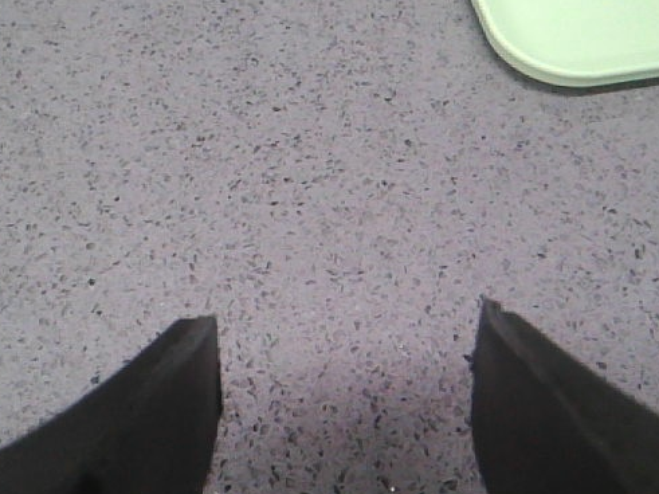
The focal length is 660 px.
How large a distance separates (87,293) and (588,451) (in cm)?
17.5

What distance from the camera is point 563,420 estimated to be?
8.5cm

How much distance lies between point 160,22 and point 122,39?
0.017 m

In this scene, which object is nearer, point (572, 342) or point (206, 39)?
point (572, 342)

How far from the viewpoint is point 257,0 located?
0.282m

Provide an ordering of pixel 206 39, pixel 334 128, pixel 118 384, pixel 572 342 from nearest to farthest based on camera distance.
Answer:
pixel 118 384
pixel 572 342
pixel 334 128
pixel 206 39

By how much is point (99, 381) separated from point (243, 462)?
50 millimetres

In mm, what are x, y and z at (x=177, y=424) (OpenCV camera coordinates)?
(-22, 26, 99)

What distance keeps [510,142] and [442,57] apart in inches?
1.95

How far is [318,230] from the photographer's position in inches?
8.95

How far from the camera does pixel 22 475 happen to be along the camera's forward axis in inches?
2.82

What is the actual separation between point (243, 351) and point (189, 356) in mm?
104

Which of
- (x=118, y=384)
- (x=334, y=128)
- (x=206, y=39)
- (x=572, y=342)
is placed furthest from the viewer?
(x=206, y=39)

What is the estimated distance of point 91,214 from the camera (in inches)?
9.07

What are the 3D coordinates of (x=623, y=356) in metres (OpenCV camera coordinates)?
(0.092, 0.034, 0.207)

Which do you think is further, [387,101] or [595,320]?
[387,101]

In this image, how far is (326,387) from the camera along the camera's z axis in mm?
202

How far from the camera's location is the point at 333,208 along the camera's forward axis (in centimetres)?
23.1

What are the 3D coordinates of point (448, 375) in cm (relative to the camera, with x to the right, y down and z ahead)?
(3.7, 3.9, 20.3)

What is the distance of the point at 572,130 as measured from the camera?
24.9cm

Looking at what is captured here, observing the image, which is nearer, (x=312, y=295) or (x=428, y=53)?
(x=312, y=295)

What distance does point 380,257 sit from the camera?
222mm

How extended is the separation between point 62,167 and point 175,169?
40 millimetres
